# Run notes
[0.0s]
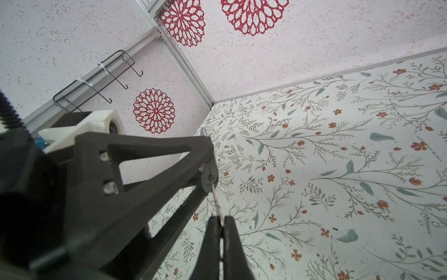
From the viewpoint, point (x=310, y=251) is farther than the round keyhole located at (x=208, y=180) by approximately 0.118 meters.
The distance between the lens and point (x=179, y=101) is 0.718 meters.
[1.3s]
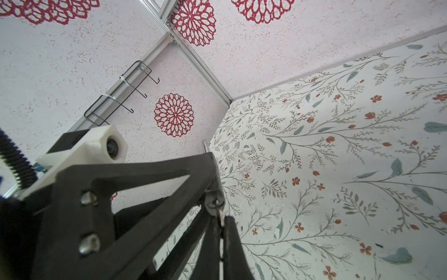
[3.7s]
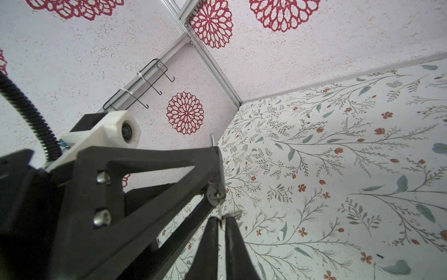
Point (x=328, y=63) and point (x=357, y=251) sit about 0.462 meters from each other.
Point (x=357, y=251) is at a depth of 0.221 meters.
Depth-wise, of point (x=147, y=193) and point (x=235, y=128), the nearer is point (x=147, y=193).
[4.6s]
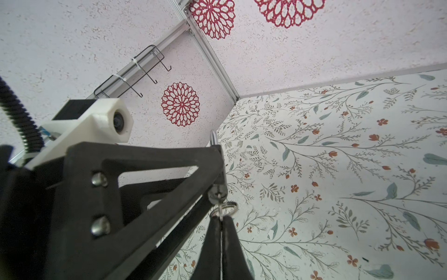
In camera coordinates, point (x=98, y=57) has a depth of 0.476 meters.
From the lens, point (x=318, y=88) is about 0.484 meters away.
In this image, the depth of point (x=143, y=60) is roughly 0.527 meters.
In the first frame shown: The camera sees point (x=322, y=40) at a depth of 0.442 meters.
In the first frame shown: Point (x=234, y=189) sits 0.383 meters from the camera.
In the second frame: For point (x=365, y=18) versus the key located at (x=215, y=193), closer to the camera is the key located at (x=215, y=193).
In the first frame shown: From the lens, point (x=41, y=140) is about 0.128 meters away.
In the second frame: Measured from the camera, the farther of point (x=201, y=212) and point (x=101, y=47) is point (x=101, y=47).
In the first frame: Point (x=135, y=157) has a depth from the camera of 0.102 meters.
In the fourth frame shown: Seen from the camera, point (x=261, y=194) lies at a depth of 0.364 meters.
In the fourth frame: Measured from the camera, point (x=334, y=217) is 0.261 meters away.
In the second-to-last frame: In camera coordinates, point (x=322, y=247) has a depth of 0.247 meters.
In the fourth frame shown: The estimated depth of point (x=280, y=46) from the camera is 0.515 meters.
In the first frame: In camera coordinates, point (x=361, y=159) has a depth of 0.275 meters.
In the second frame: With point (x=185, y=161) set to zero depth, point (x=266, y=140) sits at 0.339 meters.
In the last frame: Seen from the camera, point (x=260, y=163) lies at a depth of 0.426 meters.
